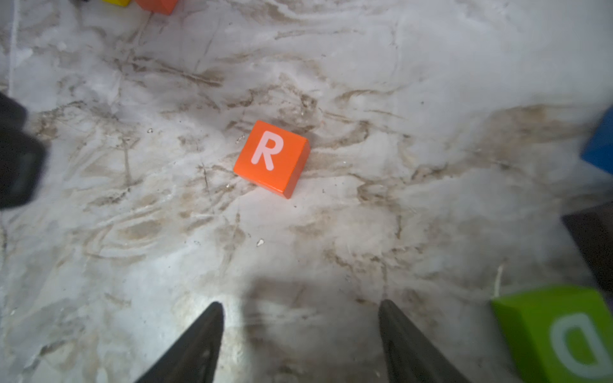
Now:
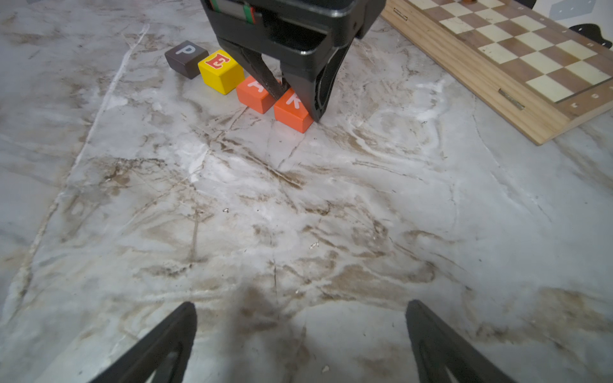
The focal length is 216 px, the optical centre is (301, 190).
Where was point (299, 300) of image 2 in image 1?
[230, 193]
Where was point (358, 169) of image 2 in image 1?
[281, 43]
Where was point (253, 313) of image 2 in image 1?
[190, 214]
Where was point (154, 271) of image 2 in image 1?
[99, 202]
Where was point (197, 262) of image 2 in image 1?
[133, 184]
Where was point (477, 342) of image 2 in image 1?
[411, 186]
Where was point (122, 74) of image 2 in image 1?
[18, 23]
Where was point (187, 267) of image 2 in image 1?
[126, 191]
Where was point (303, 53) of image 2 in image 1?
out of view
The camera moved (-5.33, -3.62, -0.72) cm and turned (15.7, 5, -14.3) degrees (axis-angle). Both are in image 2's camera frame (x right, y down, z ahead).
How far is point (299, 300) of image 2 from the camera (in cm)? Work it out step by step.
Match in image 1: (230, 193)
Lens distortion: small, but non-square pixels can throw off triangulation
Estimated depth ≈ 12.4 cm
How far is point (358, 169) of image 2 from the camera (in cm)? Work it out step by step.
Match in image 1: (281, 43)
Lens distortion: small, but non-square pixels can throw off triangulation
Estimated depth ≈ 16.9 cm
